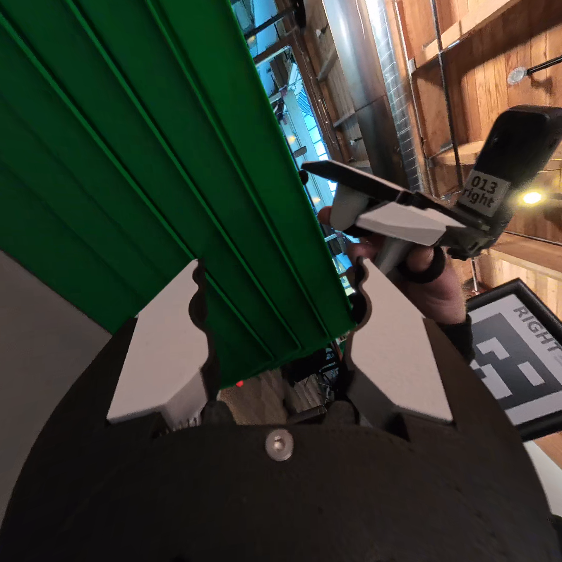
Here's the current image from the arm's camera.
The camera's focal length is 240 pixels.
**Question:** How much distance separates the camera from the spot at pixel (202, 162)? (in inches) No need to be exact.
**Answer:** 5 in

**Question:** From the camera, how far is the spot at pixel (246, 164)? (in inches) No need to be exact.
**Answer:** 5 in

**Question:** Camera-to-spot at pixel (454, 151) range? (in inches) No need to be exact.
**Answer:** 108 in

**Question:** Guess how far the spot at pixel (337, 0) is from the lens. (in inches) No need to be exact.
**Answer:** 117 in

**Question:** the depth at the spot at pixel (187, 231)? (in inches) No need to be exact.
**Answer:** 6 in

